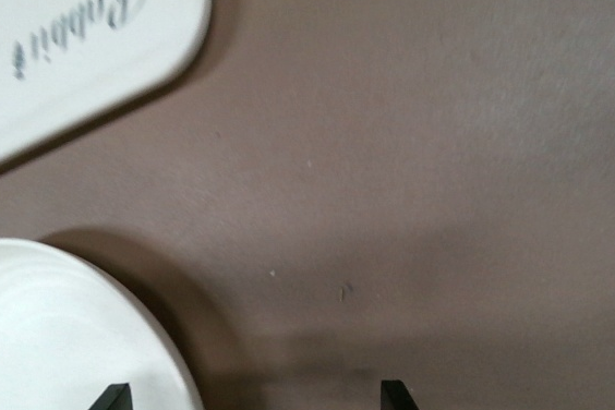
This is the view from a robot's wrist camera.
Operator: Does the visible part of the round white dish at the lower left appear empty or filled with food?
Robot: It appears empty.
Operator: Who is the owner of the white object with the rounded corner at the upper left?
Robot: The photo does not indicate who owns that object, so I cannot tell.
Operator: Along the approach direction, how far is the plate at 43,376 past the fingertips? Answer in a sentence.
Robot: The fingertips would draw even with the plate at 43,376 after a forward move of 5.7 cm.
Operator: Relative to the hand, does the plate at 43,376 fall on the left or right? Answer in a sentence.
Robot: The side of the gripper that the plate at 43,376 is on is the left.
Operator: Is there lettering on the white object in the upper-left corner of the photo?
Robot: Yes, dark lettering is visible on that object.
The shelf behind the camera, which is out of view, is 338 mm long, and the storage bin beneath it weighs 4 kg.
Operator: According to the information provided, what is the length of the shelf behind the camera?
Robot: 338 mm
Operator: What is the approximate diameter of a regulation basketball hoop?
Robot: A regulation basketball hoop has an inside diameter of approximately 46 centimetres, or 18 inches.
